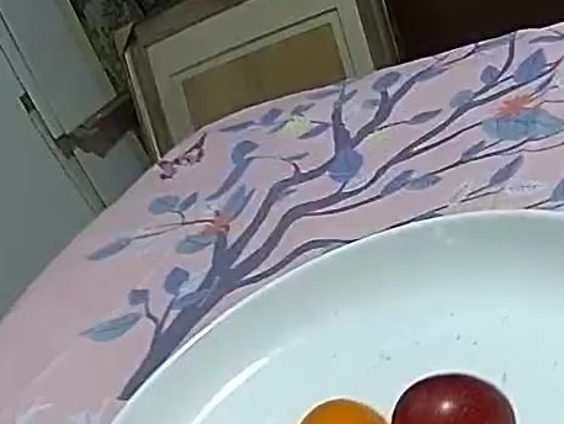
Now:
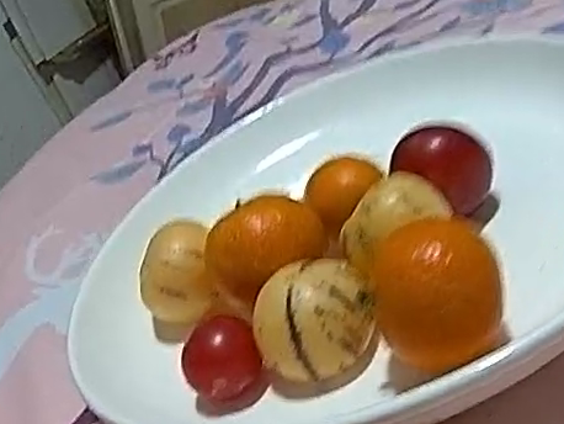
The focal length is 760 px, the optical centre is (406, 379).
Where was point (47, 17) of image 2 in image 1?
[65, 89]
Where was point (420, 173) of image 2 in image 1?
out of view
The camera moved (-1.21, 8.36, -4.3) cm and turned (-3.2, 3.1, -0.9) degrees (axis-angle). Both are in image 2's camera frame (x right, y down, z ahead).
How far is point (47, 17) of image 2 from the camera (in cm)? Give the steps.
In image 1: (65, 89)
Lens distortion: too large to triangulate
Estimated depth ≈ 143.3 cm
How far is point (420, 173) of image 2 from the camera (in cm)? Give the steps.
In image 1: out of view, so can't triangulate
Estimated depth ≈ 26.9 cm
